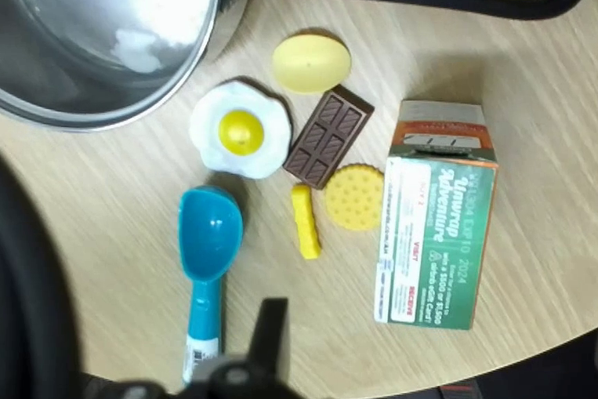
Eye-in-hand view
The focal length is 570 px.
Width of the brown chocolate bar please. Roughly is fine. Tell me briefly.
Around 3 centimeters across.
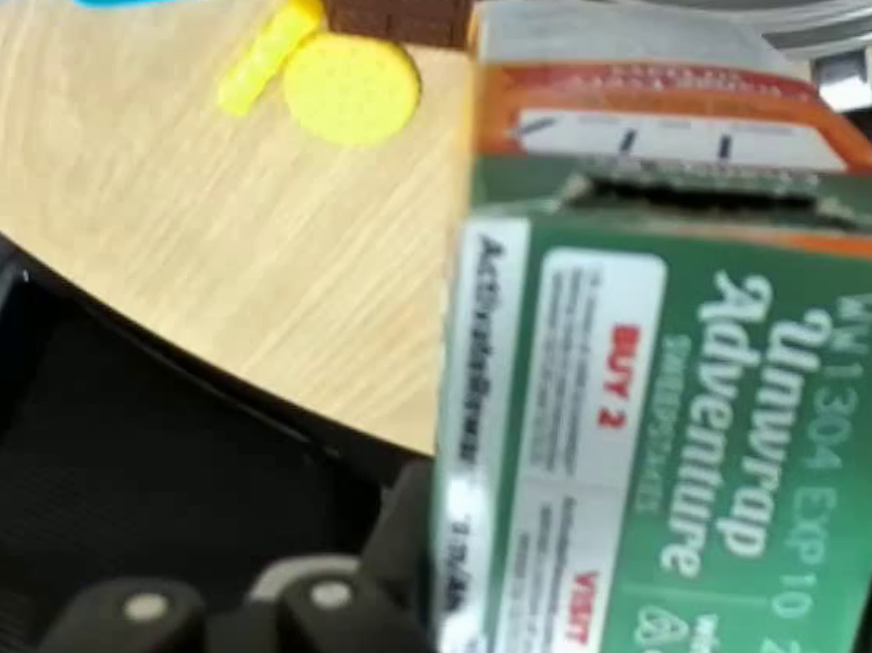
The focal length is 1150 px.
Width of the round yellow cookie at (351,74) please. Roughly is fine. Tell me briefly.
Around 5 centimeters across.
